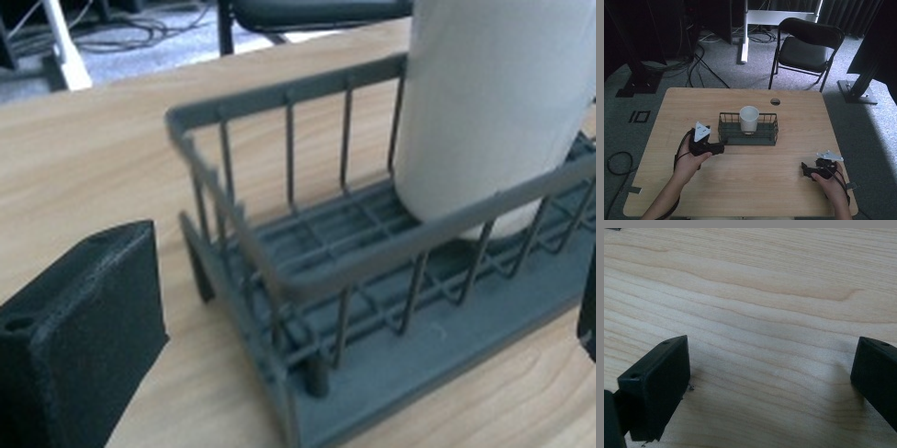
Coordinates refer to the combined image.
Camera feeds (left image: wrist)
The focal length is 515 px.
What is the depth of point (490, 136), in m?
0.175
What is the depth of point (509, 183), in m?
0.187
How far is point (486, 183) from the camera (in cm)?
18.8
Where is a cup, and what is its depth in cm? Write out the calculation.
Position in the image: (509, 81)
Edges: (408, 72), (593, 93)
Span in the image = sqrt((593 - 408)**2 + (93 - 72)**2) = 186 px
Physical span ~ 6.2 cm
Distance from the camera = focal length * physical span / span in the image = 515 * 6.2 / 186 = 17.2 cm
